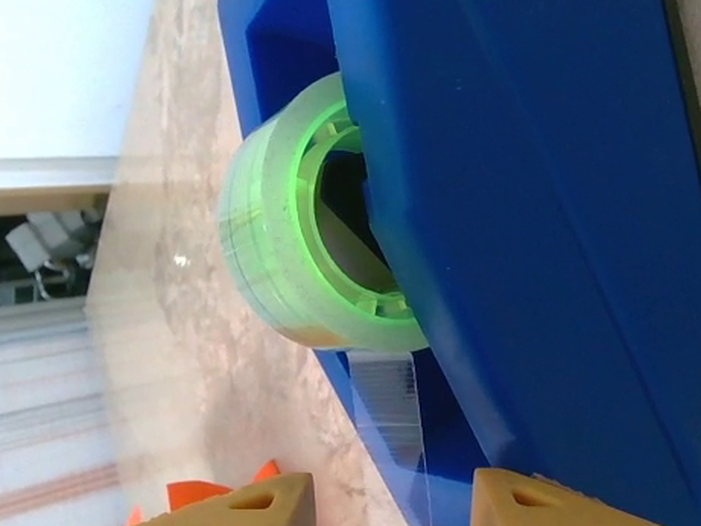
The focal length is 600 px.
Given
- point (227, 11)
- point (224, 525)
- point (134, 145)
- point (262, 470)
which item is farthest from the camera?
point (134, 145)

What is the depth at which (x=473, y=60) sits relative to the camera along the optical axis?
8.1 cm

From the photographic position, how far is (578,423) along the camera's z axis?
8.3cm

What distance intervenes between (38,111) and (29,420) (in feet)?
1.58

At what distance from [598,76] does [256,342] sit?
0.26 meters

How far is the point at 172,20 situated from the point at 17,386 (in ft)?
2.26

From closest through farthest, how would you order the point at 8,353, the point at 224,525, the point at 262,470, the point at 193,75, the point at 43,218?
the point at 224,525
the point at 262,470
the point at 193,75
the point at 8,353
the point at 43,218

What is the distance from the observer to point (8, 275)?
3525mm

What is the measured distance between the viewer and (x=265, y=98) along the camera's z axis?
0.11 metres

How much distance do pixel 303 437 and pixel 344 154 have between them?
0.22m

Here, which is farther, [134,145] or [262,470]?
[134,145]

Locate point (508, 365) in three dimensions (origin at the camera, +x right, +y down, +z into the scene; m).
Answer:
(0.021, 0.014, 0.079)

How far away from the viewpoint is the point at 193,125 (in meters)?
0.36

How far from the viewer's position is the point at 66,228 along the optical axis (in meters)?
2.98

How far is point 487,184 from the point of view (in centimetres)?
8.0

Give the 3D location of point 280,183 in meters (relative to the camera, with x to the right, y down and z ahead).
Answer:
(-0.010, -0.011, 0.085)

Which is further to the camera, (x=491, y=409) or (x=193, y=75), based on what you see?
(x=193, y=75)

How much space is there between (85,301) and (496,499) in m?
0.92

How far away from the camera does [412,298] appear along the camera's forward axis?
84mm

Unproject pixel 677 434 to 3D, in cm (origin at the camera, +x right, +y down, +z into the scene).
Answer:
(5.1, 2.7, 8.8)

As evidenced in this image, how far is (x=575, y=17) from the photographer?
91 millimetres

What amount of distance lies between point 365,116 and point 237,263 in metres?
0.03
